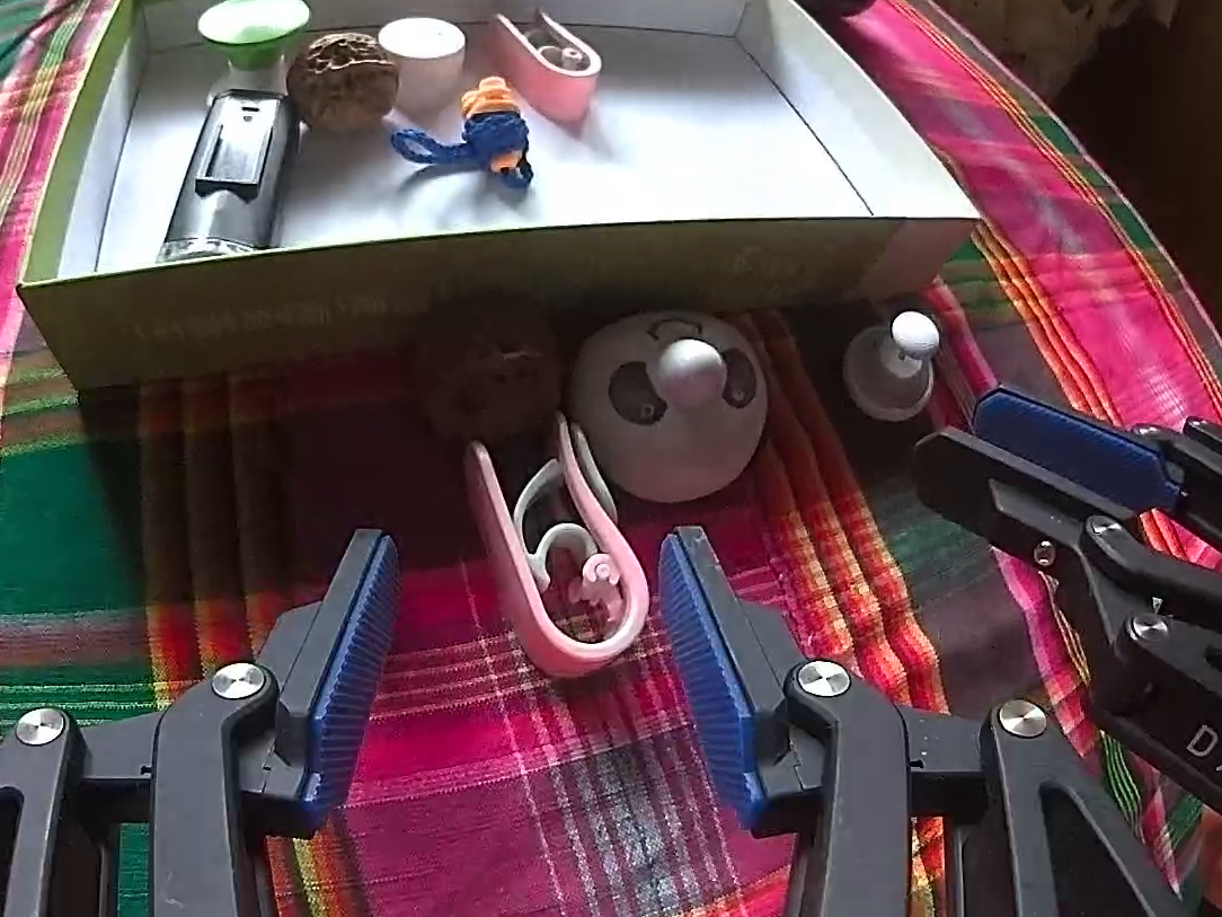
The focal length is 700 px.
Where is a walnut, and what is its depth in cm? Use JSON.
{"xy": [343, 82], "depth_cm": 17.2}
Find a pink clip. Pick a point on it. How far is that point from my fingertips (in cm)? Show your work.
Where the fingertips would meet: at (525, 548), depth ≈ 13.1 cm
Pink clip: at (612, 581), depth ≈ 11.8 cm
Ahead = object depth - fingertip depth = 11.8 - 13.1 = -1.3 cm
Right of the fingertips ≈ 1.5 cm
Down from the fingertips ≈ 0.3 cm
Straight-line distance = sqrt(ahead^2 + right^2 + down^2) = sqrt((-1.3)^2 + 1.5^2 + 0.3^2) = 2.0 cm
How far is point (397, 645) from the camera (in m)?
0.118
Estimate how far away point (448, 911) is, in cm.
9.1
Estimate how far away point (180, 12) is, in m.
0.195
